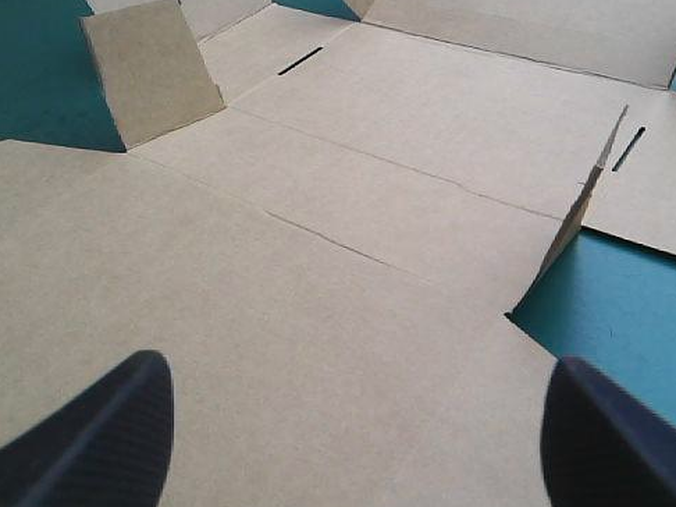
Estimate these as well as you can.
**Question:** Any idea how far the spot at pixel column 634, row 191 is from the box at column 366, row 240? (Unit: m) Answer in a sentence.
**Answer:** The real-world distance between the spot at pixel column 634, row 191 and the box at column 366, row 240 is approximately 0.170 meters.

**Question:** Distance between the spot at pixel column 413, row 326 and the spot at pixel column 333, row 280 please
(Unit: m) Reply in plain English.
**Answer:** Straight-line distance, the spot at pixel column 413, row 326 to the spot at pixel column 333, row 280: 0.054 meters.

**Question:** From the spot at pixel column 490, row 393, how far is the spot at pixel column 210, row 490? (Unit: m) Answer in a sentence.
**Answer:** In the real scene, the spot at pixel column 490, row 393 and the spot at pixel column 210, row 490 are separated by 0.128 meters, point to point.

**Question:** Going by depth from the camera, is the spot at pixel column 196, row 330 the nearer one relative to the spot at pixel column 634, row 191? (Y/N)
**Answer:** Y.

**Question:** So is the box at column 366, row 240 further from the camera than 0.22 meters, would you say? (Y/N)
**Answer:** Y.

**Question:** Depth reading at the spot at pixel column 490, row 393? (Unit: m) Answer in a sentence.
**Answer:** The spot at pixel column 490, row 393 has a depth from the camera of 0.315 meters.

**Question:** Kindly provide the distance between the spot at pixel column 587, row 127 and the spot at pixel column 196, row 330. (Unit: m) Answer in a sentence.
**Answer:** Between the spot at pixel column 587, row 127 and the spot at pixel column 196, row 330, the distance is 0.302 meters.

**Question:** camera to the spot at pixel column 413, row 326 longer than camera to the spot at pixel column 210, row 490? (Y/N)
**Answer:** Y.

